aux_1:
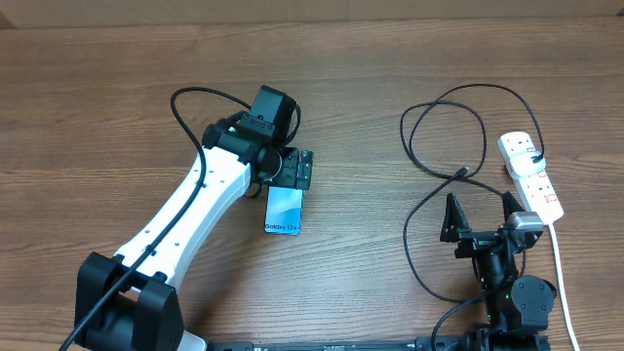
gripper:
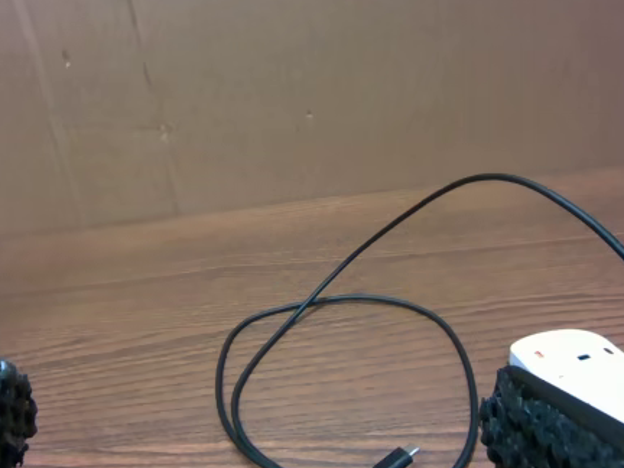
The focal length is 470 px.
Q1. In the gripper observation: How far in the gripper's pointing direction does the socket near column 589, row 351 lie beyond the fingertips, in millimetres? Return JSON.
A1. {"value_mm": 161}

